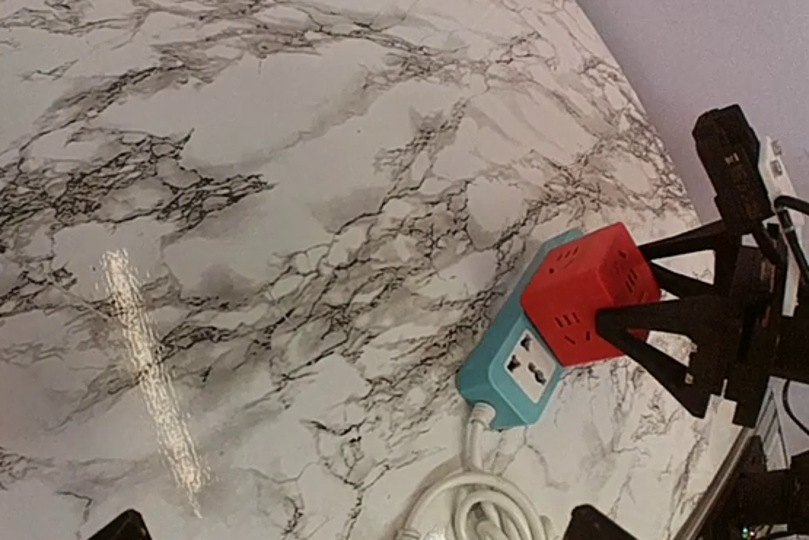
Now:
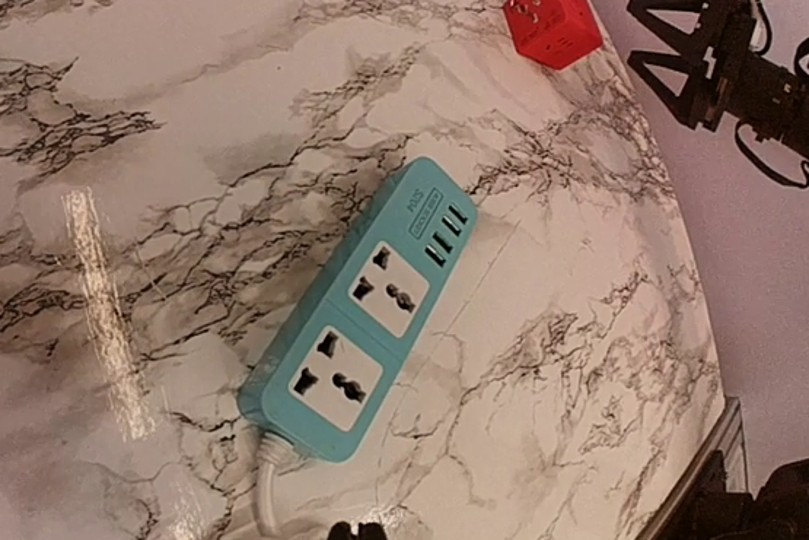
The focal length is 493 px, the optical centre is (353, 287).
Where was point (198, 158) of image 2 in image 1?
[308, 212]
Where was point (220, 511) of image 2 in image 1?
[353, 501]
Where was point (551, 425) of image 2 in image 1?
[606, 417]
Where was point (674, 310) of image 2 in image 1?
hidden
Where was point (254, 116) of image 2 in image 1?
[346, 173]
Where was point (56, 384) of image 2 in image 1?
[211, 404]
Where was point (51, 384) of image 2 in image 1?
[208, 405]
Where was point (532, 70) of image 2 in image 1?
[558, 110]
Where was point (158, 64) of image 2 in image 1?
[262, 133]
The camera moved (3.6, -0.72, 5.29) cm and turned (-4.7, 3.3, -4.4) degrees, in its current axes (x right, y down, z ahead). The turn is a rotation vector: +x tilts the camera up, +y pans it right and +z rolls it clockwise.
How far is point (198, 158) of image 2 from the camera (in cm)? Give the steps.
In image 1: (308, 212)
Lens distortion: too large to triangulate
Depth ~ 22.3 cm
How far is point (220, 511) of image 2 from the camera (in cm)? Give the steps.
In image 1: (353, 501)
Lens distortion: too large to triangulate
Depth ~ 19.5 cm
